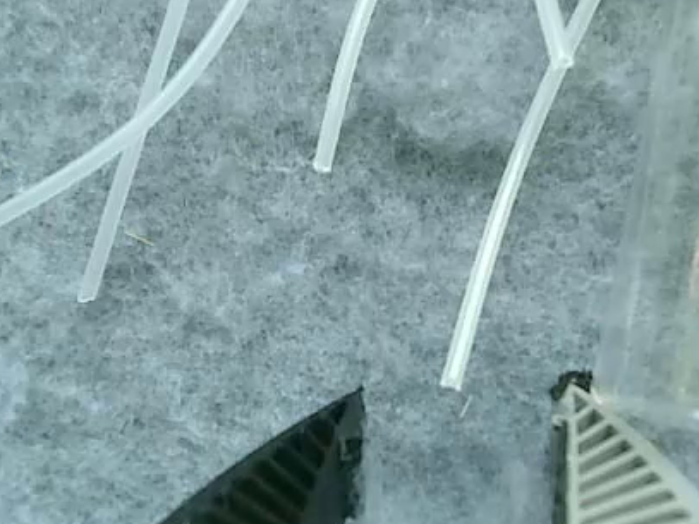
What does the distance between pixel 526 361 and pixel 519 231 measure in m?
0.023

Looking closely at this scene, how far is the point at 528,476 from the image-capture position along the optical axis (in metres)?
0.129

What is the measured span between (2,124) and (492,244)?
0.318 feet

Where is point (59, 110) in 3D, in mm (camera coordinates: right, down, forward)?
(-55, -29, 153)

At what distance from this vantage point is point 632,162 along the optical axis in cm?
13.1

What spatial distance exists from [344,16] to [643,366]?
0.081 meters

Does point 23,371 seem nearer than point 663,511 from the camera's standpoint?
No

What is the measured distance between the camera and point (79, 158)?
0.151 metres

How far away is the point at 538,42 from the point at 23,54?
0.321 feet

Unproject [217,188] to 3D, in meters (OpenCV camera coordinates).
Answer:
(-0.024, -0.014, 0.145)

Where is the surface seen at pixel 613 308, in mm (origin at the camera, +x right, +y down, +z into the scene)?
(45, 8, 129)

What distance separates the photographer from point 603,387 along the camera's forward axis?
0.128 m

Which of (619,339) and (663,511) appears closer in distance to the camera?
(663,511)

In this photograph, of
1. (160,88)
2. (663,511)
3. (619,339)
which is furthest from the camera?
(160,88)

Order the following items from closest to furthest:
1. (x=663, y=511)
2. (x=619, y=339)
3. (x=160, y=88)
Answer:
(x=663, y=511) → (x=619, y=339) → (x=160, y=88)

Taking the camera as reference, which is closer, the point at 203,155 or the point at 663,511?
the point at 663,511

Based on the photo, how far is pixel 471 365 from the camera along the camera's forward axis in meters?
0.133

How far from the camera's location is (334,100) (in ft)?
0.465

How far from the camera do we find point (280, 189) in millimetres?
142

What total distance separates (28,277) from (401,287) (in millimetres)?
72

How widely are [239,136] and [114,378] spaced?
0.051 metres

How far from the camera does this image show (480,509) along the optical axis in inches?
5.10

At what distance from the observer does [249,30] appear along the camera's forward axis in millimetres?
147
